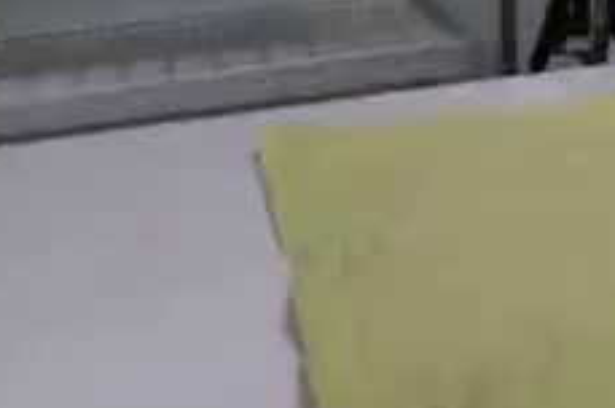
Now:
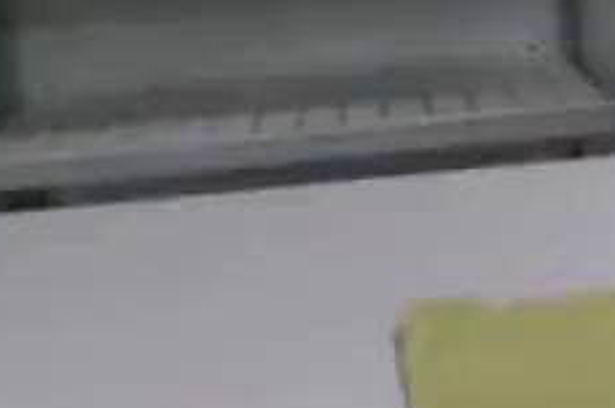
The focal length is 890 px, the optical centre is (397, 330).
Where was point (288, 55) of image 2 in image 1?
[112, 8]
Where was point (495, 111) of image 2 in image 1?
[336, 57]
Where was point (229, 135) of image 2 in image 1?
[41, 94]
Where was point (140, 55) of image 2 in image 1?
out of view
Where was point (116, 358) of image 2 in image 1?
out of view
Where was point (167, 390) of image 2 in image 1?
out of view
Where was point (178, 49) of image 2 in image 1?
out of view
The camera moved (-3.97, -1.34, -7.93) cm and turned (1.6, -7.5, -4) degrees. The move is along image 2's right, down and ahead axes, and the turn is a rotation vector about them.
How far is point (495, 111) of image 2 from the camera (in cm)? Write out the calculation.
In image 1: (336, 57)
Lens distortion: small
With the camera's turn undone = (336, 57) rotated by (-1.6, 7.5, 4) degrees = (471, 84)
Shift in y = 84 - 111 = -27 px
Pixels from centre = 84 - 330 = -246 px
Depth = (focal length · move down - pixels from centre · move ahead) / shift = (890 · (-1.34) - (-246) · (-7.93)) / (-27) = (-1192.6 - 1950.78) / (-27) = -3143.38 / (-27) = 116.4 cm
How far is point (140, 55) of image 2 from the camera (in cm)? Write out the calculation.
In image 1: out of view, so can't triangulate
Depth by eye ≈ 145.3 cm
